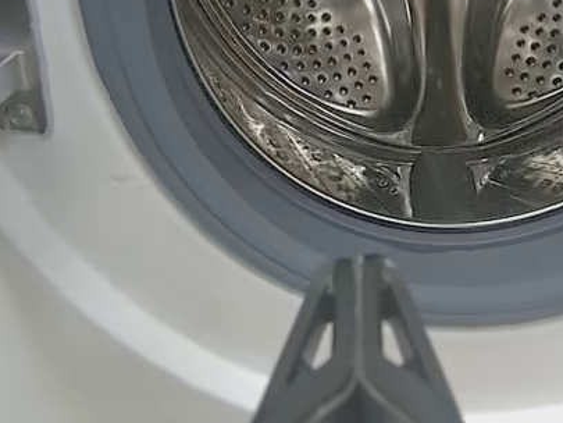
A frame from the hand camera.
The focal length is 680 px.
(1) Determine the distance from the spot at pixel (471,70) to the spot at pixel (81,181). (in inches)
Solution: 17.7 inches
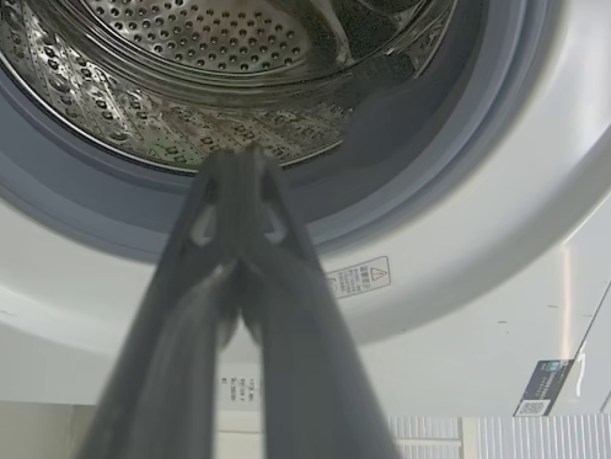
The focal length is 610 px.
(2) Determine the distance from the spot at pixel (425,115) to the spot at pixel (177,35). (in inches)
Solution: 16.8 inches
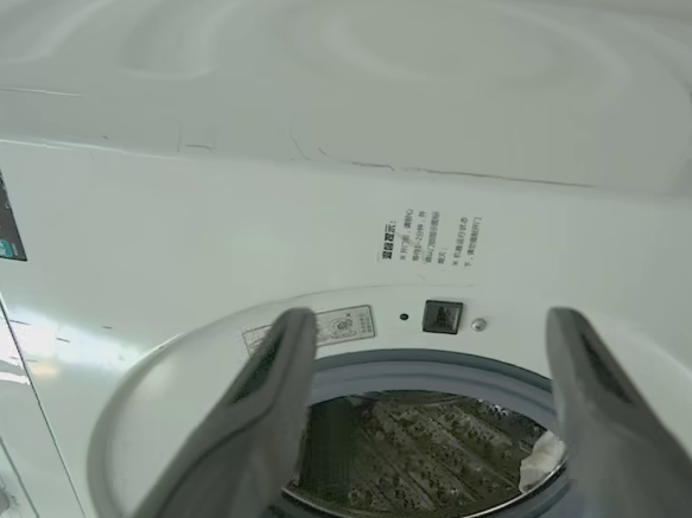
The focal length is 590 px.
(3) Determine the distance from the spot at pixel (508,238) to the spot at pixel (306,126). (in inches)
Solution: 4.6 inches
